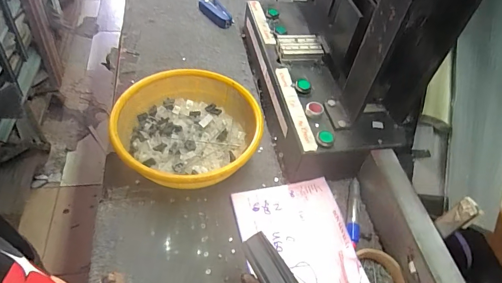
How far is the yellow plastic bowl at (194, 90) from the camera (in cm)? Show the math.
Endpoints: (108, 128), (264, 128)
Real size ≈ 26.1 cm
Size in pixels = 264 - 108 = 156 px
Focal length ≈ 340 px
Distance = focal length * real size / size in pixels = 340 * 26.1 / 156 = 56.9 cm
